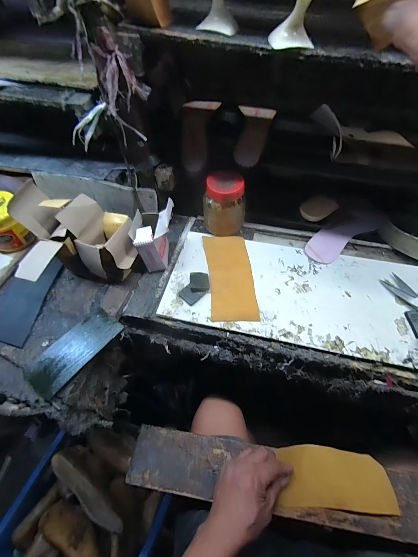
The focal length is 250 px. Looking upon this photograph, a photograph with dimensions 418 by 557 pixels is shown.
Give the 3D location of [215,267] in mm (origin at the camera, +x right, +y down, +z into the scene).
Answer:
(13, -20, 472)

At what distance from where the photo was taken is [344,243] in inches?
19.95

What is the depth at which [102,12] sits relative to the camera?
0.273 meters

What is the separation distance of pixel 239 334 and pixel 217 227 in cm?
22.0

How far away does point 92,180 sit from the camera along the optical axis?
0.475 meters

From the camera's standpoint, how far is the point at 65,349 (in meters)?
0.397

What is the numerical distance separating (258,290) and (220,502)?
323 mm

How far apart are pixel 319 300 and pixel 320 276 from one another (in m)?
0.052

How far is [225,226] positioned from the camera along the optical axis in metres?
0.499

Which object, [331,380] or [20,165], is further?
[20,165]

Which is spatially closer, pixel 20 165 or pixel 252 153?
pixel 252 153

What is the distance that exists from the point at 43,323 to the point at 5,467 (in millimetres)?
860

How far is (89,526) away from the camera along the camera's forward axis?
62.4 centimetres

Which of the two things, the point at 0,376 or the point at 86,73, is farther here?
the point at 0,376

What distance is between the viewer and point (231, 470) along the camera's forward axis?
0.386 meters

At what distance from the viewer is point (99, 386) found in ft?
1.428

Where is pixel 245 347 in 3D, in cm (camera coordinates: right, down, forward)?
(6.1, 11.4, 41.4)

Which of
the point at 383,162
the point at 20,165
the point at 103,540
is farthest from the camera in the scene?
the point at 103,540

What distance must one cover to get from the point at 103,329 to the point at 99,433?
495mm

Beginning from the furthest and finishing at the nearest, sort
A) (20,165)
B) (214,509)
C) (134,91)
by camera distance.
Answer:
(20,165) > (214,509) > (134,91)

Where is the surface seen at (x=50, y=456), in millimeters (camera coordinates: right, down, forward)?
(-433, 489, 682)

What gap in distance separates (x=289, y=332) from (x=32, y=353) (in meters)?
0.420

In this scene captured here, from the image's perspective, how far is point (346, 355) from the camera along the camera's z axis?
1.249 ft
